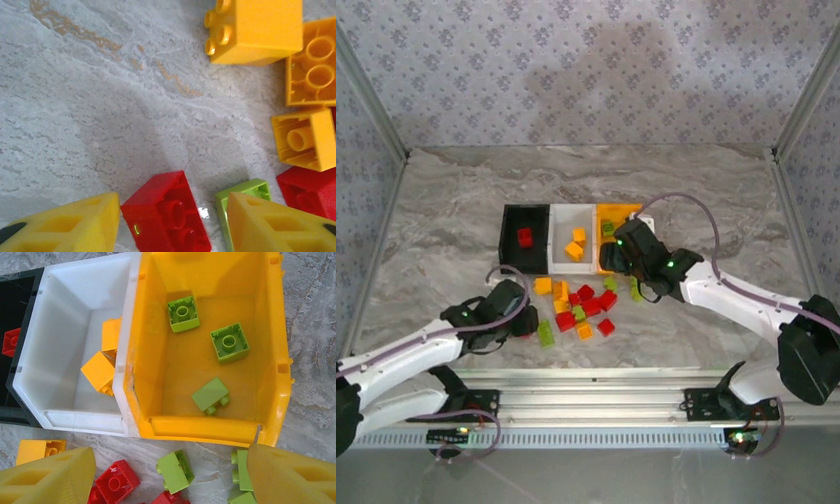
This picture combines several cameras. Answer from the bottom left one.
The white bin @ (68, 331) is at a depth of 25.6 centimeters.
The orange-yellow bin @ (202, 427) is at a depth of 17.6 centimeters.
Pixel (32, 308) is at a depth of 22.0 centimeters.
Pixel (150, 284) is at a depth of 19.3 centimeters.
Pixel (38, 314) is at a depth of 21.6 centimeters.
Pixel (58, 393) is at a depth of 24.0 centimeters.
